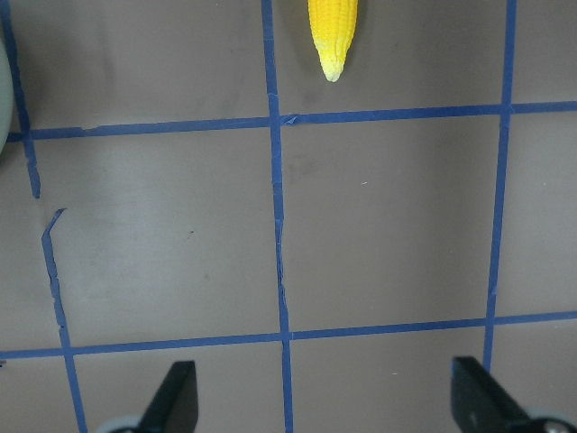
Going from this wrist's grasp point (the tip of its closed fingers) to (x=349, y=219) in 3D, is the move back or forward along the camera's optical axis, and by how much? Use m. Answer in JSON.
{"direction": "forward", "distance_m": 0.295}

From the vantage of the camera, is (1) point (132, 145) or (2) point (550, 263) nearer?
(1) point (132, 145)

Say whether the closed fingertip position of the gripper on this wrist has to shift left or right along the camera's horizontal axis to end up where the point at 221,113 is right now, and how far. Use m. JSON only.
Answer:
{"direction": "left", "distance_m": 0.081}

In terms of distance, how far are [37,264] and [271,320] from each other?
0.860ft

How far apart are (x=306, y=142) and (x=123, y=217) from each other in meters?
0.21

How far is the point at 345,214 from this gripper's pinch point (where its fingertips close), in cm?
30.4

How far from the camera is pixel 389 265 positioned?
18.57 inches

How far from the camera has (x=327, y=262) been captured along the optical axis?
0.47 meters

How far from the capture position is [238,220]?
44.9cm

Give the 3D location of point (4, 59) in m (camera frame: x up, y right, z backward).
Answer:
(0.136, -0.245, -0.357)

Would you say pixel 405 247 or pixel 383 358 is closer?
pixel 405 247

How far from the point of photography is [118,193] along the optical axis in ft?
1.43

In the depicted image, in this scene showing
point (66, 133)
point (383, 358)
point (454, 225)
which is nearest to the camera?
point (66, 133)

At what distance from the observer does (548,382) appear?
0.52 metres

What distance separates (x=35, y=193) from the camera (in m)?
0.43

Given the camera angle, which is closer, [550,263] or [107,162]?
[107,162]

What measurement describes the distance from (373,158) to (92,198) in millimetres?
296

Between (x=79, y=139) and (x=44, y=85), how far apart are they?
59 mm

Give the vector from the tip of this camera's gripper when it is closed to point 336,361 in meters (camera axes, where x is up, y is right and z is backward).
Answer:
(-0.113, 0.044, -0.340)

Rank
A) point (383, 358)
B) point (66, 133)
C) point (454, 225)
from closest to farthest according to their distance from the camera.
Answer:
point (66, 133)
point (454, 225)
point (383, 358)

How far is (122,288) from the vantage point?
1.514 ft

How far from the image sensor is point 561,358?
1.692 feet

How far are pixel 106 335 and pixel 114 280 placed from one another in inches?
2.72

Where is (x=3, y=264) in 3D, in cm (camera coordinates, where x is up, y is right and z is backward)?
(-5.0, -30.8, -44.7)

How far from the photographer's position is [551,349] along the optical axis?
0.51m

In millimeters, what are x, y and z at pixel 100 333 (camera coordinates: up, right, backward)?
(-131, -214, -474)

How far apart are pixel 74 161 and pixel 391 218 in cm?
33.7
